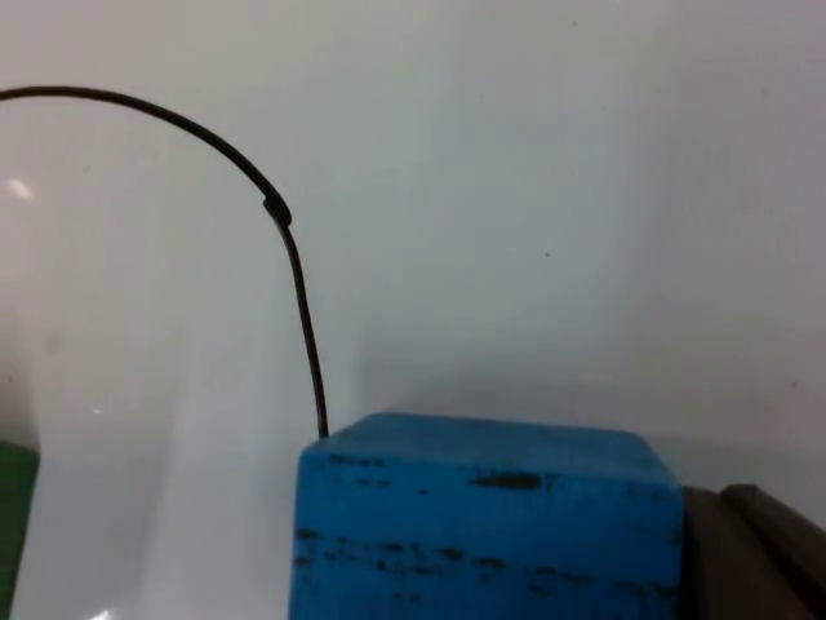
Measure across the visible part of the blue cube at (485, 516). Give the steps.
Physical size ≈ 5.1 cm
Edges: (294, 516), (682, 516)
Apparent size = 682 − 294 = 388 px
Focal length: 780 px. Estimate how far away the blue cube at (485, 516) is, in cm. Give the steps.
Depth = focal length × physical size ÷ apparent size = 780 × 5.1 ÷ 388 = 10.3 cm
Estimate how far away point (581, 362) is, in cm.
15.2
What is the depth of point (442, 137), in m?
0.159
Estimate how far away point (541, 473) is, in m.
0.104
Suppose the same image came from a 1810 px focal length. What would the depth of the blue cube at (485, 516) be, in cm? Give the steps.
Depth = focal length × physical size ÷ apparent size = 1810 × 5.1 ÷ 388 = 23.8 cm
